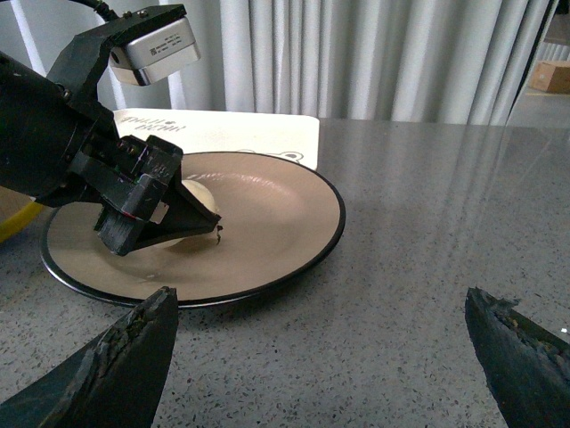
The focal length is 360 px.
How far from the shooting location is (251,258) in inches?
10.70

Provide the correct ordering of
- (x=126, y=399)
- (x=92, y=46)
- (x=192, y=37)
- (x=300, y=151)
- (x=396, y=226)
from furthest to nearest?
(x=300, y=151), (x=396, y=226), (x=192, y=37), (x=92, y=46), (x=126, y=399)

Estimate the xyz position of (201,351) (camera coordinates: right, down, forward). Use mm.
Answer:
(-51, 82, 217)

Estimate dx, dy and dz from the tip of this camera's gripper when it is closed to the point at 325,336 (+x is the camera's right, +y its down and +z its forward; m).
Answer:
(0.018, 0.054, 0.128)

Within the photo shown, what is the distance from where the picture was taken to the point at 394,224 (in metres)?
0.356

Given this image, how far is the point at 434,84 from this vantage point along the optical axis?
2.237ft

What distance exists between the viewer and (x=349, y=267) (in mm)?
292

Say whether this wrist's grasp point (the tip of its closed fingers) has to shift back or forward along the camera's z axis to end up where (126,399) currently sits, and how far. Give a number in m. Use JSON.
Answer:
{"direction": "back", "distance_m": 0.026}

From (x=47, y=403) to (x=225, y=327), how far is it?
17.9 centimetres

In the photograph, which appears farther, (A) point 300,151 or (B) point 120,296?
(A) point 300,151

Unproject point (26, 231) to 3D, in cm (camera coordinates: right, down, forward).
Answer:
(-24.6, 1.2, 33.4)

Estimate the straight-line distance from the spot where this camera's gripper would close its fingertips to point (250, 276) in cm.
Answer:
12.2

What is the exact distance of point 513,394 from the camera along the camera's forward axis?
0.081 m

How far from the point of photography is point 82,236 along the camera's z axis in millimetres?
251

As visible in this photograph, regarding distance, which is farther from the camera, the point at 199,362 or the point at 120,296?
the point at 199,362

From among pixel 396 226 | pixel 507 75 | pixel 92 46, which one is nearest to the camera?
pixel 92 46

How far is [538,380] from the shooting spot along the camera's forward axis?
7.4 centimetres

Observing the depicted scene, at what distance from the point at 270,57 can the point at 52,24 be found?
1.381ft

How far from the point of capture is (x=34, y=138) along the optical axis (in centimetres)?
16.9

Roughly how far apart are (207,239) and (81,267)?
0.096 metres

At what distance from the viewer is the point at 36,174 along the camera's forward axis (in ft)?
0.585

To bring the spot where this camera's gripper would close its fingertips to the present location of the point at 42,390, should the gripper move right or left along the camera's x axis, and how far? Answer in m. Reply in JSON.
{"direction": "left", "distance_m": 0.051}

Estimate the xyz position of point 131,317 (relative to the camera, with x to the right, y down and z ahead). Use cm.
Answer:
(-3.6, 2.3, 8.2)

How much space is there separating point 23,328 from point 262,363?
0.161m

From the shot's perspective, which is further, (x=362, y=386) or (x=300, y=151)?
(x=300, y=151)

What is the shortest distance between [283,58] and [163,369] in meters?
0.641

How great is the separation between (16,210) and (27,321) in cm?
14.2
